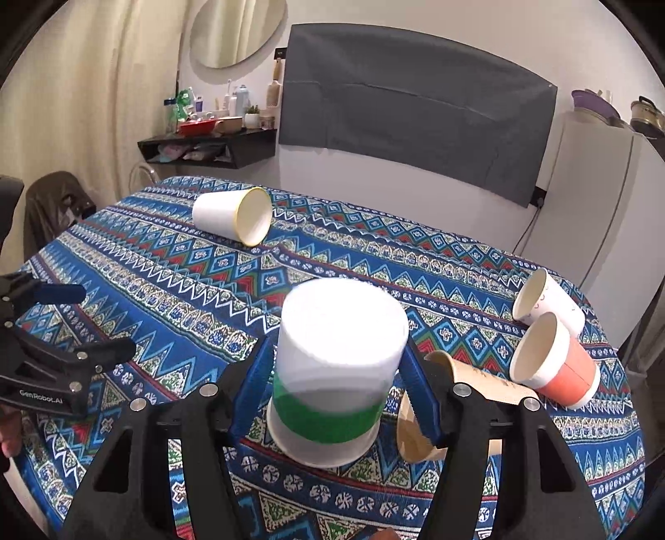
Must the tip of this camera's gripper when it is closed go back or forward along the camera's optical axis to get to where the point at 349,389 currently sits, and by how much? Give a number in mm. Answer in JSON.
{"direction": "back", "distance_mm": 40}

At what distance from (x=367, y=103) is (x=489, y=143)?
518 millimetres

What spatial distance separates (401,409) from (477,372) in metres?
0.064

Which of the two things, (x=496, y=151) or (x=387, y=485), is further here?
(x=496, y=151)

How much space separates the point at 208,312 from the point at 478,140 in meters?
1.069

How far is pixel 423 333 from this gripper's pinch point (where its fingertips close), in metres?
0.132

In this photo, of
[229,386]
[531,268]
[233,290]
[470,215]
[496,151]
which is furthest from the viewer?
[470,215]

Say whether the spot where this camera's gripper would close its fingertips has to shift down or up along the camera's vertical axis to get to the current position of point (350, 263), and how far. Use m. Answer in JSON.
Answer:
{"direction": "up", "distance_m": 0.053}

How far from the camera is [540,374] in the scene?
0.144m

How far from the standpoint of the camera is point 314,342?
0.090 meters

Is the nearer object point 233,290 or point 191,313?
point 191,313

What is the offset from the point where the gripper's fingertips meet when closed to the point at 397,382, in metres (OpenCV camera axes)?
(0.049, 0.046, 0.054)

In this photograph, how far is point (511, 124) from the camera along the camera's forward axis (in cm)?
70.1

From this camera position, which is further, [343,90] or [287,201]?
[343,90]

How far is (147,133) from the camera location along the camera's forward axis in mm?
875

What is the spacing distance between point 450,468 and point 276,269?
0.844ft

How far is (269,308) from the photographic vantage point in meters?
0.230

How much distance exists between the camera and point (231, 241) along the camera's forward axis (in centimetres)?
31.3

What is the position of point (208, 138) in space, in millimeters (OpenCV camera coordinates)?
(-495, -553, 823)

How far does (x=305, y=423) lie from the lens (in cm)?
10.4

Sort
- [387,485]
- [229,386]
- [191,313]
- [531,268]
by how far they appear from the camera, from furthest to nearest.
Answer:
[531,268]
[191,313]
[387,485]
[229,386]

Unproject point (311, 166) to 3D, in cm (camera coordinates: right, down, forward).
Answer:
(-9.5, -49.3, 106.6)

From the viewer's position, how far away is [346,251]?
32.8 cm

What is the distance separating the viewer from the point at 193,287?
23.4 centimetres

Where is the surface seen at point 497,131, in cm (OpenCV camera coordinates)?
(65.8, -57.9, 74.2)

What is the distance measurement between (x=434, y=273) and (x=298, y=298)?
25.7cm

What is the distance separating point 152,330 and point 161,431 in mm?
165
